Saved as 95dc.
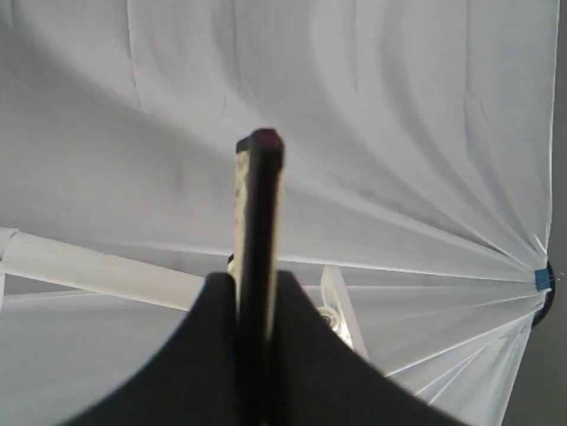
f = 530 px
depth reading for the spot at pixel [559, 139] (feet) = 4.6
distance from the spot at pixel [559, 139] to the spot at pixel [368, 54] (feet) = 1.8
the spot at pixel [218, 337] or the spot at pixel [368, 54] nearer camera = spot at pixel [218, 337]
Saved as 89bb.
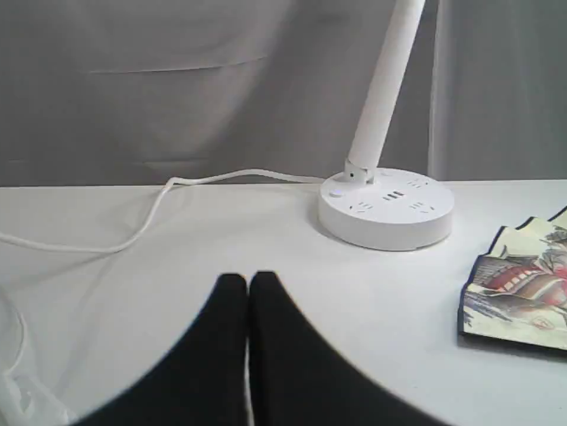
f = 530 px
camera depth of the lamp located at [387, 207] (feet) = 1.9
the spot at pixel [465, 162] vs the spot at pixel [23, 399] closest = spot at pixel [23, 399]
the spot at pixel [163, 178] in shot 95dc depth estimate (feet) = 4.1
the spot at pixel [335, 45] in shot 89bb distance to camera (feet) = 4.5
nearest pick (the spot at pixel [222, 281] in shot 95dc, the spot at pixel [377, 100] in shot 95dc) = spot at pixel [222, 281] in shot 95dc
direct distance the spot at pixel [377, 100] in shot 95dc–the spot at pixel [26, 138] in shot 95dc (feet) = 2.7
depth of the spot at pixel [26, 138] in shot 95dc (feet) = 3.9
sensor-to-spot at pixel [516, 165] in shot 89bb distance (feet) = 4.8
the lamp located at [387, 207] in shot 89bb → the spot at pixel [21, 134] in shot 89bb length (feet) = 4.1
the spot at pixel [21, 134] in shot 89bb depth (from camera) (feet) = 4.8
